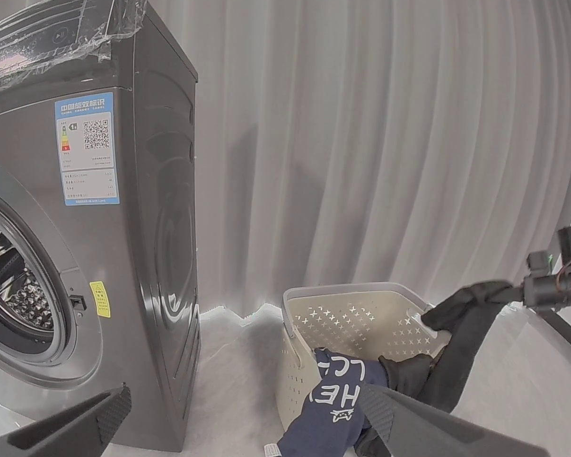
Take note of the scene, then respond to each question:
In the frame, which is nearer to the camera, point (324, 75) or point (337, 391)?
point (337, 391)

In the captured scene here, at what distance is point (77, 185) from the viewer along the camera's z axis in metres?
0.202

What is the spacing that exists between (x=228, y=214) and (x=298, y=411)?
2.141 feet

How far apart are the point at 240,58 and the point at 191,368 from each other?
94.0cm

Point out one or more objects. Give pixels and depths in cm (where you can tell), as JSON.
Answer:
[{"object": "navy garment", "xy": [337, 411], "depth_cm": 33.4}, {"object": "laundry basket", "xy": [346, 290], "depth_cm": 64.0}, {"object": "washing machine", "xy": [147, 215], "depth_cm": 27.5}, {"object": "black garment", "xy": [464, 338]}]

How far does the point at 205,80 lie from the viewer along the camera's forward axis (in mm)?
676

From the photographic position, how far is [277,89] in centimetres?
73.5

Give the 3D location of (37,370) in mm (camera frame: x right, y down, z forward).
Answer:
(-478, 265, 273)

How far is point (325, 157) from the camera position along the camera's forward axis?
80.7cm

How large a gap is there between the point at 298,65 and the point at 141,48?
674 mm

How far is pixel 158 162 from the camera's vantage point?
1.020 ft

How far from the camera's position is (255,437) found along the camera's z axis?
507 millimetres

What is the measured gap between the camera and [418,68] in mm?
776

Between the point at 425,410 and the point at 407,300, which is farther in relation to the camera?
the point at 407,300

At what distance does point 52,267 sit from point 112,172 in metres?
0.170

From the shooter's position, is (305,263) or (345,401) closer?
(345,401)

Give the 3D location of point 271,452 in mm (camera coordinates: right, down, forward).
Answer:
(-8, 437, 363)

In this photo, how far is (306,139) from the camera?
0.827 metres
